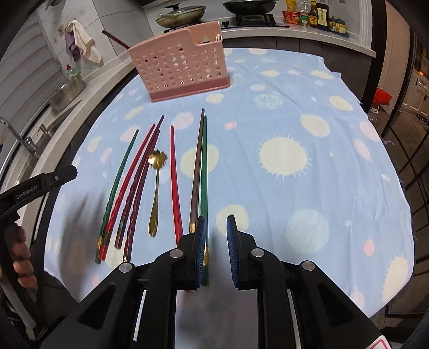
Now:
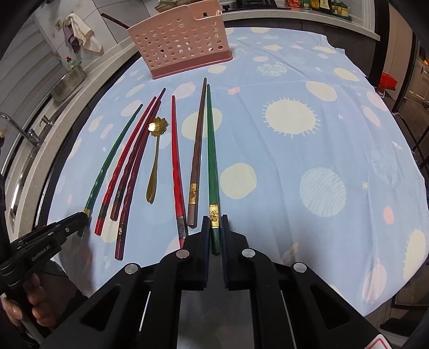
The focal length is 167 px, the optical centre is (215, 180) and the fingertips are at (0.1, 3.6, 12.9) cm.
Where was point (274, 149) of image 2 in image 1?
[266, 191]
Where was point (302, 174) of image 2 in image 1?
[290, 216]
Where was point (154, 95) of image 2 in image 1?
[153, 122]
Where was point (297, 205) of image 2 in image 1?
[283, 244]
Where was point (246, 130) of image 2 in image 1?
[241, 170]
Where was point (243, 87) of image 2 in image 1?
[239, 122]
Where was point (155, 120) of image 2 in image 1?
[154, 152]
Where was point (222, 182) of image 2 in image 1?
[218, 222]
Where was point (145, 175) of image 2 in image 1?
[146, 209]
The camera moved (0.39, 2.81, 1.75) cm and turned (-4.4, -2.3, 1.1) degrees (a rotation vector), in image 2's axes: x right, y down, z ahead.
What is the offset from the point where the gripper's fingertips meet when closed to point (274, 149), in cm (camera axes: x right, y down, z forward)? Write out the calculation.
Match in image 1: (266, 191)
Lens distortion: too large to triangulate
Depth by eye ~ 15.4 cm
Right of the camera ~ 5.8 cm
Down from the camera ~ -3.1 cm
Offset = (right, down, depth) - fingertips = (5.8, -3.1, 15.4) - (0.1, 3.6, 12.9) = (5.7, -6.7, 2.5) cm
Is that point where the fingertips would close? no
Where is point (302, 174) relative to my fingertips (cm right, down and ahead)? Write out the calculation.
Match in image 1: (290, 216)
Lens distortion: too large to triangulate
Depth by eye ~ 13.5 cm
Right of the camera ~ 7.8 cm
Down from the camera ~ -0.5 cm
Offset = (right, down, depth) - fingertips = (7.8, -0.5, 13.5) - (0.1, 3.6, 12.9) = (7.7, -4.1, 0.6) cm
Is that point where the fingertips would close? no
